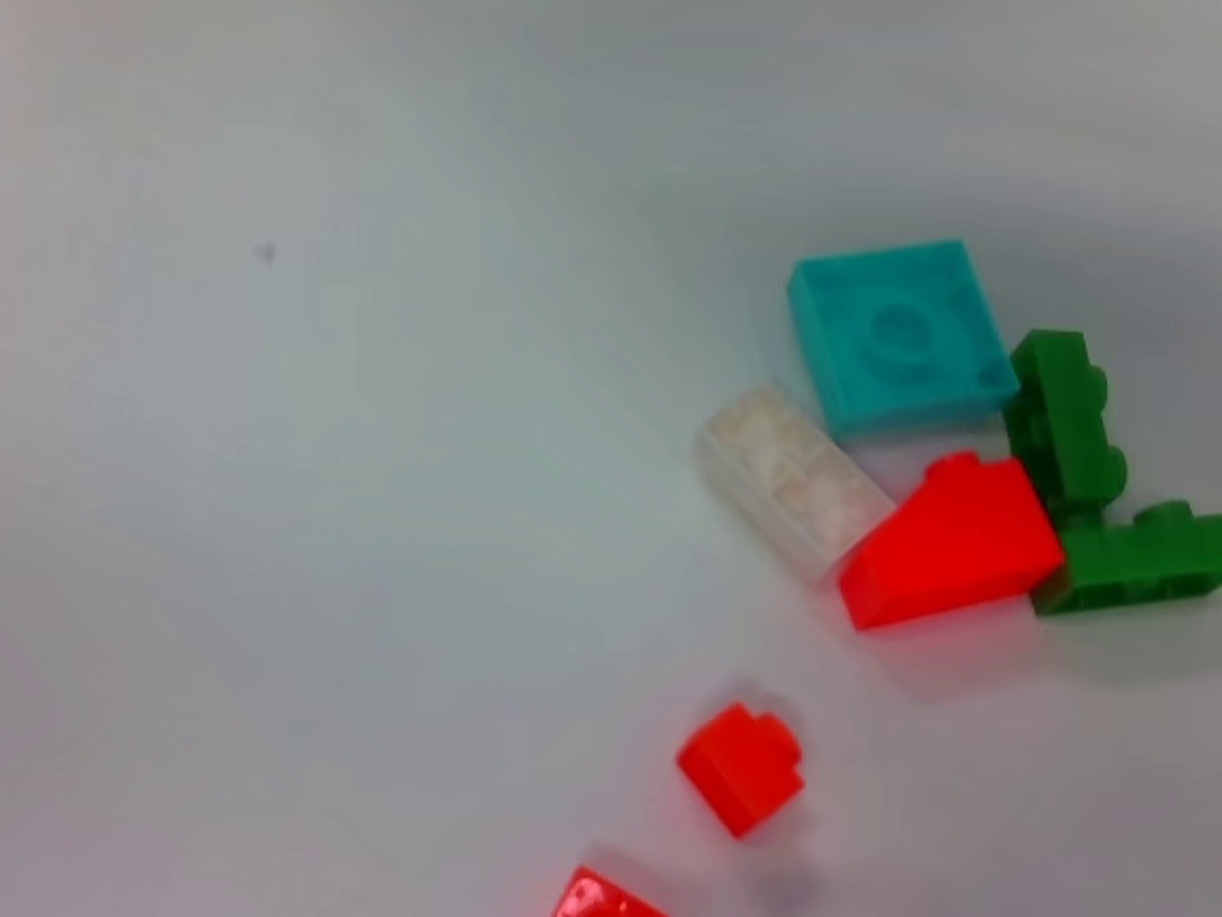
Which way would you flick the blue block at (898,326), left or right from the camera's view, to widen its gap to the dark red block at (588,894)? right
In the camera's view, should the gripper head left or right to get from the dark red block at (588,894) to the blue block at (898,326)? right
